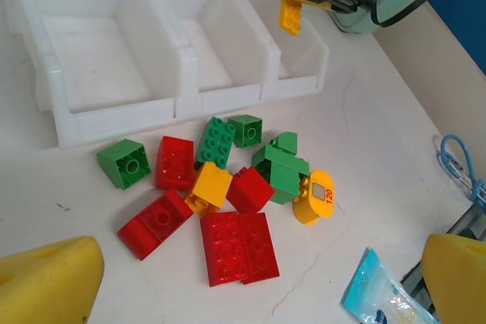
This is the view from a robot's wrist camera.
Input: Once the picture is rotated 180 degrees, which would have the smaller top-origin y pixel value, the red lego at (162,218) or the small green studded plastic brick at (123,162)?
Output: the red lego
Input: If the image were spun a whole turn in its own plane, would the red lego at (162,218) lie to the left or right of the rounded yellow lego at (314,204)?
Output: left
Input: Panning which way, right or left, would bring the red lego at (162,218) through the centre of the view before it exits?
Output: left
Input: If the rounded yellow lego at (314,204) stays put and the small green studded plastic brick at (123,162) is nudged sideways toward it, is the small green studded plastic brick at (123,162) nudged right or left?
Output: right
